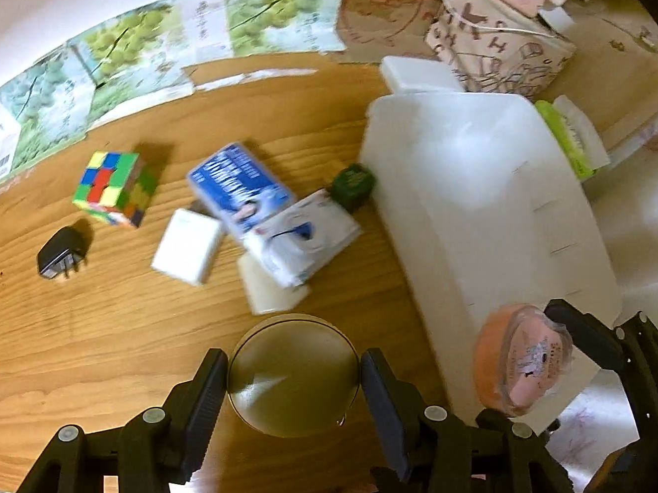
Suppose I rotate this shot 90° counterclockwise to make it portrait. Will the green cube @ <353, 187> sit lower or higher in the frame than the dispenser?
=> lower
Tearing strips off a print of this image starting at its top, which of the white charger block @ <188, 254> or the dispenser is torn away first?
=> the white charger block
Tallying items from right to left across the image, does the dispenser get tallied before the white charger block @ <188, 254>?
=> yes
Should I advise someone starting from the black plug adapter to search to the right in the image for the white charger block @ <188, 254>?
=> yes
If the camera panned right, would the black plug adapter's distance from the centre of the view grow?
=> yes
